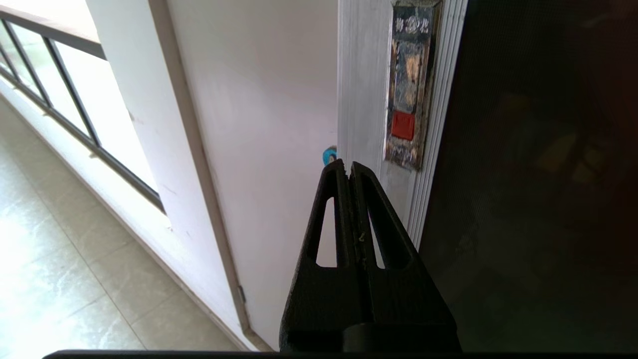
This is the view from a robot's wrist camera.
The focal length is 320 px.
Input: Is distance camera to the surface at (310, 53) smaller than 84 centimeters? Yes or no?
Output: Yes
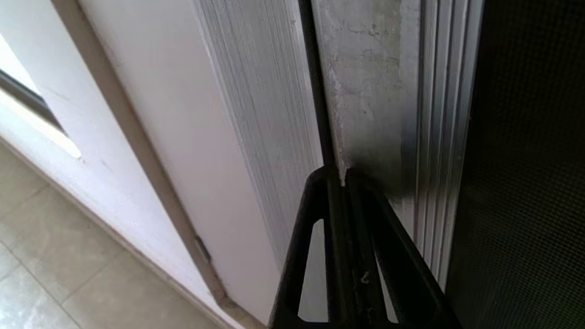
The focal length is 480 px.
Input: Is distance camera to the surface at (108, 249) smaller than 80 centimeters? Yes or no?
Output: No
